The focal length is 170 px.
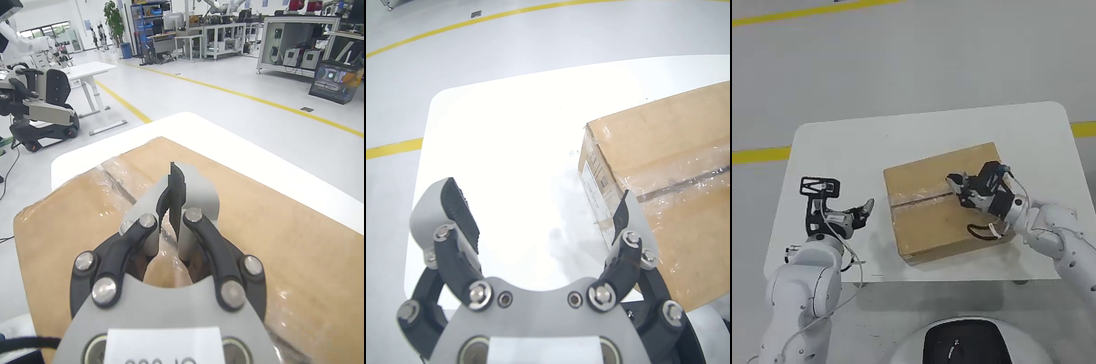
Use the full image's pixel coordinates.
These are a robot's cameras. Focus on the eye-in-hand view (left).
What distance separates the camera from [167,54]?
435.4 cm

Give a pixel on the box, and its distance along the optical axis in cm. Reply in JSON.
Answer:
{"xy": [271, 243], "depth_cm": 14.4}

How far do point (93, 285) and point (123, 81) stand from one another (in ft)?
13.798

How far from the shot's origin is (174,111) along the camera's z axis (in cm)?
218.0

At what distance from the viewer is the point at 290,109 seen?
2019 mm

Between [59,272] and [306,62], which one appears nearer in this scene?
[59,272]

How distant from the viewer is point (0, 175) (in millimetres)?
1423

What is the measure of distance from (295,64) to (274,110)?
132.5cm

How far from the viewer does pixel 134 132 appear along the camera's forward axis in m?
0.655

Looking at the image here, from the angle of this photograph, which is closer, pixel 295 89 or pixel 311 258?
pixel 311 258

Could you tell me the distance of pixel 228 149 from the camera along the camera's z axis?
531mm

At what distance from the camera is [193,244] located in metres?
0.083

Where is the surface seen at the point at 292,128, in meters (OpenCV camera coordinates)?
(1.111, -0.538, 1.730)

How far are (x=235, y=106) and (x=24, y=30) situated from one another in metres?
6.486

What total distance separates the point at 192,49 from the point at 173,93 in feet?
8.534

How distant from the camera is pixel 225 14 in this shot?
378.4 cm

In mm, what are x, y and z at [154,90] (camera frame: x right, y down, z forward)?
(-507, -1584, 2869)

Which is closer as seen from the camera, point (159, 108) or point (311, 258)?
point (311, 258)
